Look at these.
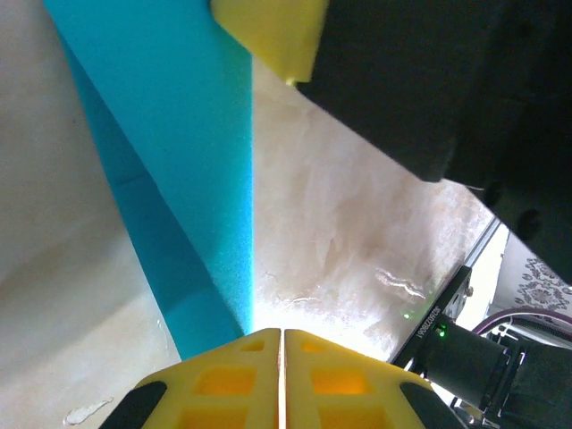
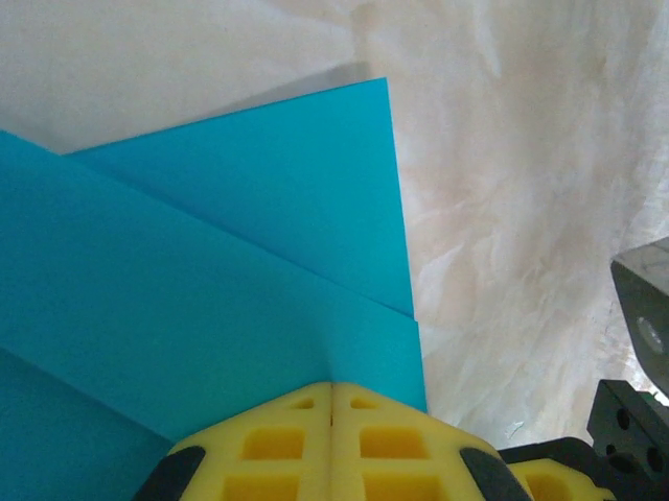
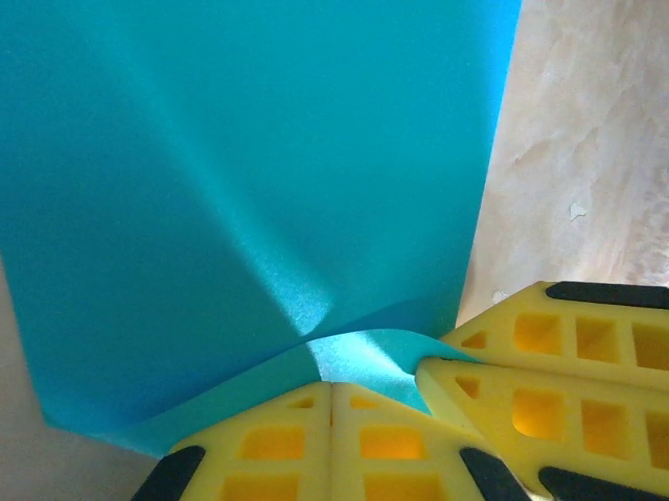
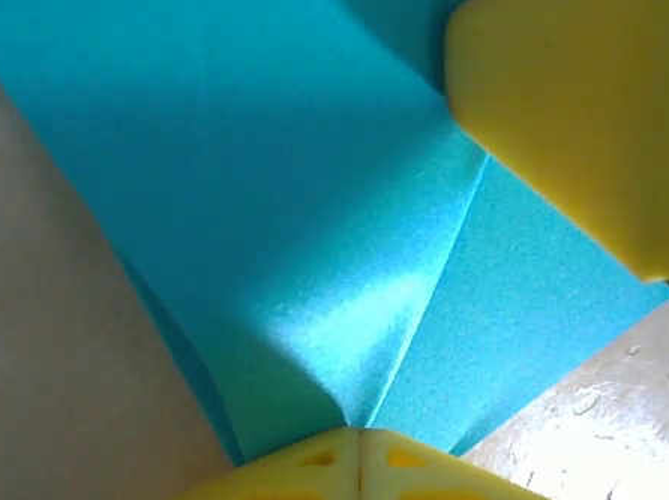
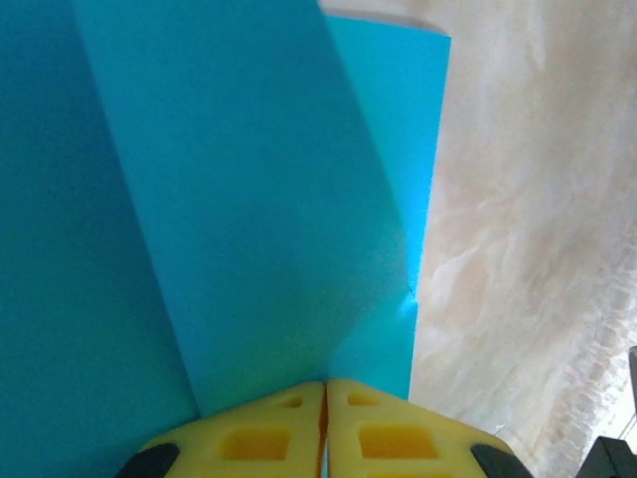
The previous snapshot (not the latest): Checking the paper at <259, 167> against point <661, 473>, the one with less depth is the paper at <259, 167>.
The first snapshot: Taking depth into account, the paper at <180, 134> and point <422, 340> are 0.320 m apart.
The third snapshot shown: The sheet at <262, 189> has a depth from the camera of 0.070 m.
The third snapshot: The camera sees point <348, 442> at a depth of 0.066 m.
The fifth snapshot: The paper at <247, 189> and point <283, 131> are 0.010 m apart.
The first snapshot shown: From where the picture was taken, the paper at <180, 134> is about 0.089 m away.
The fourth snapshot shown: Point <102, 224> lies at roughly 0.065 m from the camera.
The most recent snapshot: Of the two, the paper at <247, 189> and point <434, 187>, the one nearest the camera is the paper at <247, 189>.
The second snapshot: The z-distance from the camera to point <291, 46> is 0.073 m.
